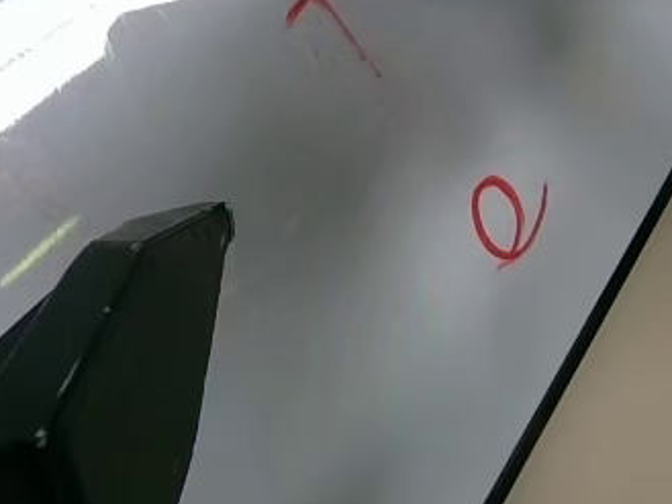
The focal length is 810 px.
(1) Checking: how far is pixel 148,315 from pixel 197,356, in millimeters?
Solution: Around 17 millimeters.
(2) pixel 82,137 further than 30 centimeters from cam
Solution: No.
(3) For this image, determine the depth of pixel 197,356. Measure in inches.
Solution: Around 3.7 inches.
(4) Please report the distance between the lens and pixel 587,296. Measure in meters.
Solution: Around 0.232 meters.
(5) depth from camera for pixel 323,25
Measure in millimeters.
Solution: Around 191 millimeters.
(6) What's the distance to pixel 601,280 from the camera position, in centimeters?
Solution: Around 23.4 centimeters.
